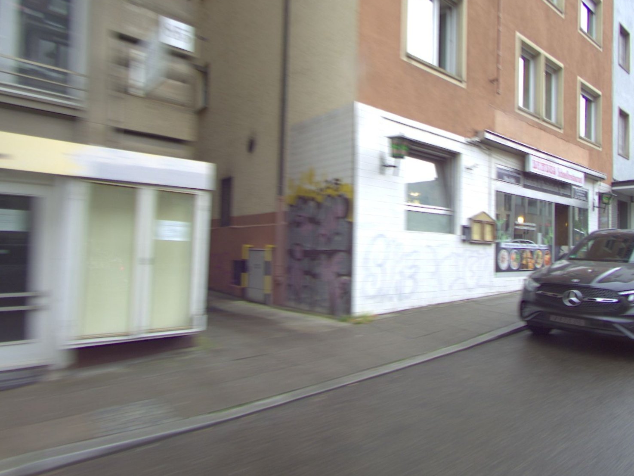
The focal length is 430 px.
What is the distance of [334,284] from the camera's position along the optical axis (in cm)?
748

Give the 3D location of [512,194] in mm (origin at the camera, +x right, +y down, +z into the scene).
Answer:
(5044, -1070, 10785)

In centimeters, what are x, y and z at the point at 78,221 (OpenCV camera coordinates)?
(-232, -16, 431)

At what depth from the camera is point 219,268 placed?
36.4ft

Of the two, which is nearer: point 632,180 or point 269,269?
point 269,269

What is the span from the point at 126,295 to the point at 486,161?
791cm

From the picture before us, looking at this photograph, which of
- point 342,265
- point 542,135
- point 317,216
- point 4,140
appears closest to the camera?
point 4,140

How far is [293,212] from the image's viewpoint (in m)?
8.58

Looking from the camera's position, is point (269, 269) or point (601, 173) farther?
point (601, 173)

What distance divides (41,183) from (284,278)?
4.86m

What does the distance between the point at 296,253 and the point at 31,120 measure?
4883 mm

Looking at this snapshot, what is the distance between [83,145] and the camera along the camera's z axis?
4.31 meters

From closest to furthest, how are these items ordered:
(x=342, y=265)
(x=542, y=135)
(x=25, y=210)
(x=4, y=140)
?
(x=4, y=140) < (x=25, y=210) < (x=342, y=265) < (x=542, y=135)

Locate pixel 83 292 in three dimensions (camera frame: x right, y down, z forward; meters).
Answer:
(-2.46, 0.55, 4.66)

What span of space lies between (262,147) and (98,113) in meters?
5.09

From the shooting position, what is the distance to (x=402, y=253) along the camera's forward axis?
7.85m

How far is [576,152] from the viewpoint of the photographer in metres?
12.7

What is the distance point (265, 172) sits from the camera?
949 centimetres

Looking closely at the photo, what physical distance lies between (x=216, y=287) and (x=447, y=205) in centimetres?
611

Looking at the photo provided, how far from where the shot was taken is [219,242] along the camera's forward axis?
439 inches

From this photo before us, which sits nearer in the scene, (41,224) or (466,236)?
(41,224)

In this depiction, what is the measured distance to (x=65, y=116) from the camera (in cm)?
460

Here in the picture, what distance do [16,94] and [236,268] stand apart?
6.44 m
